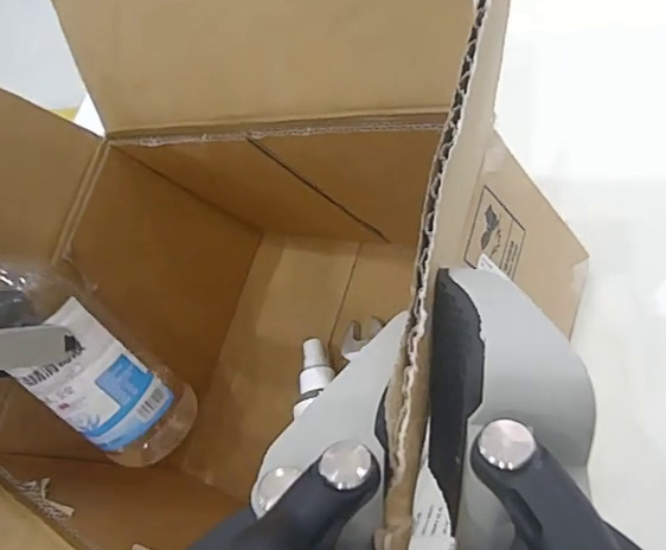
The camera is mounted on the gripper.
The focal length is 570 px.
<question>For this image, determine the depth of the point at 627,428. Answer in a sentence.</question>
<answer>It's about 11.4 inches away.</answer>
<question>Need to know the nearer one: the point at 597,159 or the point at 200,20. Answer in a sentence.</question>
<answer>The point at 200,20 is closer.</answer>
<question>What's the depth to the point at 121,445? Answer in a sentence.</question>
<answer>It's roughly 14.9 inches from the lens.</answer>
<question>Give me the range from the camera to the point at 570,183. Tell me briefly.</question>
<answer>14.4 inches.</answer>
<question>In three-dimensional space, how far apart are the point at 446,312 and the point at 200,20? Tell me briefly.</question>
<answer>Close to 8.7 inches.</answer>
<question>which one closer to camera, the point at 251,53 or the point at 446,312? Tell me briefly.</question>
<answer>Looks like the point at 446,312.</answer>
